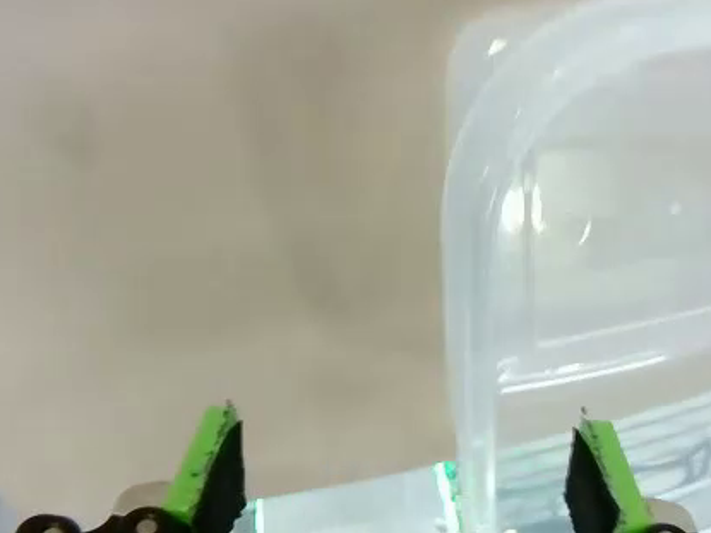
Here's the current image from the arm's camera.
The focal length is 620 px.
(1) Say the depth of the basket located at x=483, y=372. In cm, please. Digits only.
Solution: 24.8
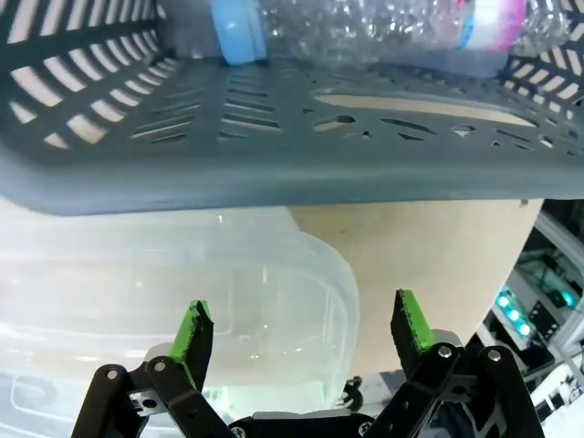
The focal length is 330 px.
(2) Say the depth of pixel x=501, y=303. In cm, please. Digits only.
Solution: 160.3
